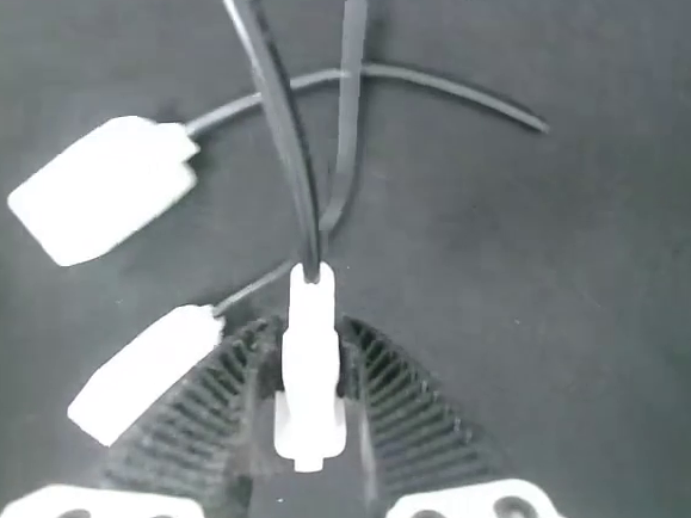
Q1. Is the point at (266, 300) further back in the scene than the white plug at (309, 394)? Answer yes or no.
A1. yes

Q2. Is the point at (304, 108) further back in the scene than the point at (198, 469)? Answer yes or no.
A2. yes

